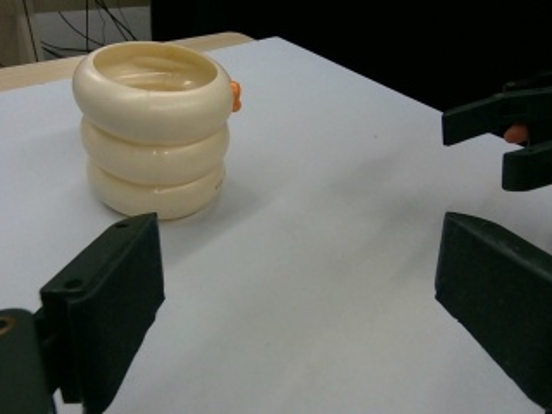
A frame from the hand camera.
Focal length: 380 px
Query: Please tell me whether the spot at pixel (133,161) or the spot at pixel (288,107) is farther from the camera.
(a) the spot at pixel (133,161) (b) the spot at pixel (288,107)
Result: b
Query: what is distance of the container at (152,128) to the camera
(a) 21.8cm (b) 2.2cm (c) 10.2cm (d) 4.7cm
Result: a
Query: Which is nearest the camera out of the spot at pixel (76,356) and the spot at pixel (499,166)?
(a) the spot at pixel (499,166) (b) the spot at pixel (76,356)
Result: b
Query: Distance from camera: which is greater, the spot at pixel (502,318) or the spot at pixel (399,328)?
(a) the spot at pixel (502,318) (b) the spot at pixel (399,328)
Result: b
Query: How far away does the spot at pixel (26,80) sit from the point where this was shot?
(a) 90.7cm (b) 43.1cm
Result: b
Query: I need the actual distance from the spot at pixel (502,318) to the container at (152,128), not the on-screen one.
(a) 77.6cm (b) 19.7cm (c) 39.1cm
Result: b
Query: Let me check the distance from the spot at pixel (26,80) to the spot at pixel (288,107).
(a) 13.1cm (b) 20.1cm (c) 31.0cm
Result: c
